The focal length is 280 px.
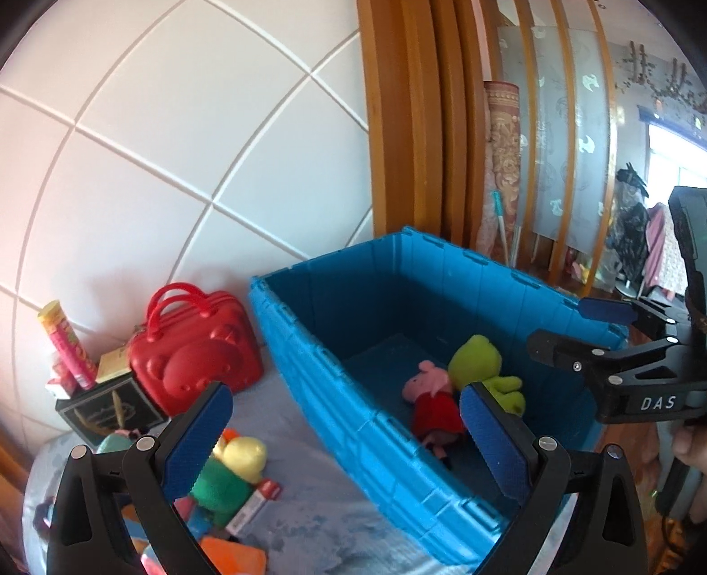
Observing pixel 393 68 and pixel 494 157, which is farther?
pixel 494 157

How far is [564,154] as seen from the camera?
932 millimetres

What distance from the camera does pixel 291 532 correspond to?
0.33 m

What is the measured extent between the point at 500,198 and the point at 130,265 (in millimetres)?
1298

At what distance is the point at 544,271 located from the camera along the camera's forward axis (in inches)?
102.72

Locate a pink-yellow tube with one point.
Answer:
(64,342)

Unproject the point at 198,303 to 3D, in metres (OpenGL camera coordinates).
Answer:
(-0.319, -0.030, -0.510)

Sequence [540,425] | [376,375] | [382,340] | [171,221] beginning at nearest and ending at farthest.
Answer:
[540,425] < [171,221] < [376,375] < [382,340]

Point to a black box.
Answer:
(109, 410)

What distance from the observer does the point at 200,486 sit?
0.32 meters

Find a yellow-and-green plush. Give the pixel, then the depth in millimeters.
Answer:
(231,473), 362 millimeters

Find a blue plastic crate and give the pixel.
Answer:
(335, 355)

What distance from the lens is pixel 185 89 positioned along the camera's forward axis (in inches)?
16.32

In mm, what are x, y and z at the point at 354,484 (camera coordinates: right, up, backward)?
(3, -361, -420)

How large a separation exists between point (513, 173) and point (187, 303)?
4.229 feet

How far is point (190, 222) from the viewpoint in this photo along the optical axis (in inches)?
21.81

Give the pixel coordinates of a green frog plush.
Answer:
[484,364]

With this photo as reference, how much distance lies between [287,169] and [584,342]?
700 millimetres

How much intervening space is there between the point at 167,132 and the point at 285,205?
36.3cm

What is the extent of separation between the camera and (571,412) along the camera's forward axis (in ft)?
1.21

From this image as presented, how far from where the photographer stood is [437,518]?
0.16 m

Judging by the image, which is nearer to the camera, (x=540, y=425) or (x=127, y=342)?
(x=540, y=425)

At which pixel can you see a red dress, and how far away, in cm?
(432,403), 47.6 cm
